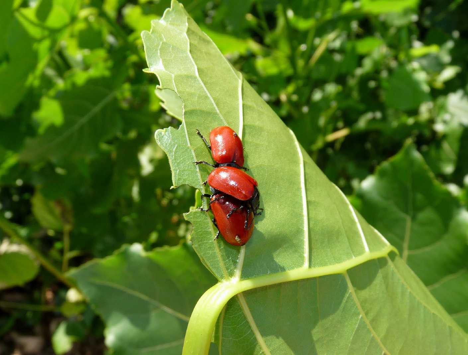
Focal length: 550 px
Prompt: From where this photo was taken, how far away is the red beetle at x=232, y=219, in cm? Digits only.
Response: 8.4

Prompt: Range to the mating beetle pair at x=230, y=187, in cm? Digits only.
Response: 9.0

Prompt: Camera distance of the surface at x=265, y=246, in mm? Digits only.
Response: 85

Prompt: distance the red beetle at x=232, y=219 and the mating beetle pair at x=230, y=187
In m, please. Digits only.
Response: 0.008

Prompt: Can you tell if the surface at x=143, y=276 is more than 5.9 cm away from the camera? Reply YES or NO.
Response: YES

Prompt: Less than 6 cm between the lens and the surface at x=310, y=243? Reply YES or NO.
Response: NO

